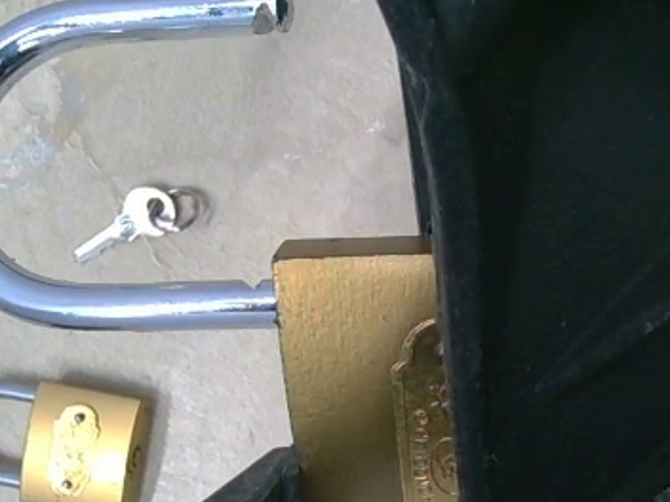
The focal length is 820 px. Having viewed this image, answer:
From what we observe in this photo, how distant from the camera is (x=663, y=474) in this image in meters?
0.082

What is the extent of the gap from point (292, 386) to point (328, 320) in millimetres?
13

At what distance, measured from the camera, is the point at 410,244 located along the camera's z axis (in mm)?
126

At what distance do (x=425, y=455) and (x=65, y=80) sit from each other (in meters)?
0.195

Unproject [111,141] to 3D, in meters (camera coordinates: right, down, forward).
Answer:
(-0.065, -0.032, 0.272)

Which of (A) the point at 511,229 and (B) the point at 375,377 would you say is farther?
(B) the point at 375,377

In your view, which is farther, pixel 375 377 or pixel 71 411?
pixel 71 411

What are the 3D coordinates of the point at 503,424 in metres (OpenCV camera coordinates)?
(0.020, 0.021, 0.095)

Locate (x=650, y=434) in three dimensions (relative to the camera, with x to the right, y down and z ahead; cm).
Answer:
(3.3, 1.9, 8.2)

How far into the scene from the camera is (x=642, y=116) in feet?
0.241

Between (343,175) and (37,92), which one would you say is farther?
(37,92)

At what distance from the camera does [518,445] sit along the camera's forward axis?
0.095 m

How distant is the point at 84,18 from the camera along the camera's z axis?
0.147m

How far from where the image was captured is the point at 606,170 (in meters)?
0.077

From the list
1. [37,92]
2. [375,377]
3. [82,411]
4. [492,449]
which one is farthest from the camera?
[37,92]

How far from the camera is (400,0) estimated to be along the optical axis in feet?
0.240

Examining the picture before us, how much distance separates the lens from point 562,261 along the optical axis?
84mm

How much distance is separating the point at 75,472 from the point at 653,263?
0.217 metres

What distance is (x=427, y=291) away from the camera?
119 millimetres

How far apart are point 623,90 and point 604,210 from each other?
1.2cm

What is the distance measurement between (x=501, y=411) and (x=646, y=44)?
4.5 cm

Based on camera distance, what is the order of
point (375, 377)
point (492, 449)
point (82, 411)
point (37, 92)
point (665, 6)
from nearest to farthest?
point (665, 6) < point (492, 449) < point (375, 377) < point (82, 411) < point (37, 92)
